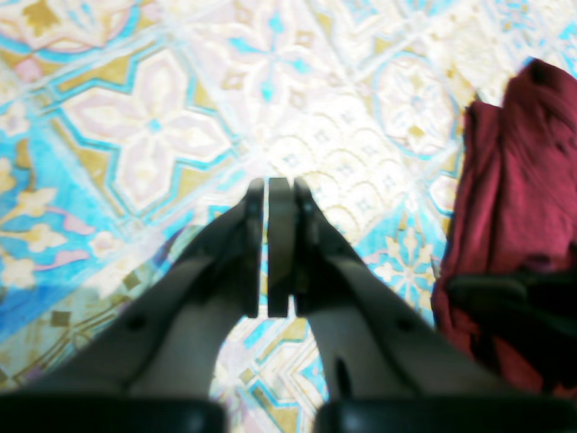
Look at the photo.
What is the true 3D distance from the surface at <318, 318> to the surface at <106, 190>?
13.0 cm
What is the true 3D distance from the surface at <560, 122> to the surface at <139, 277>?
36.3 cm
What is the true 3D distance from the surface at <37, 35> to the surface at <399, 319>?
20.7 cm
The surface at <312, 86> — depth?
22.2 cm
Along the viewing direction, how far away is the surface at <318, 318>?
9.3 cm
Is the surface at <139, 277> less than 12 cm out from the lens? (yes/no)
no
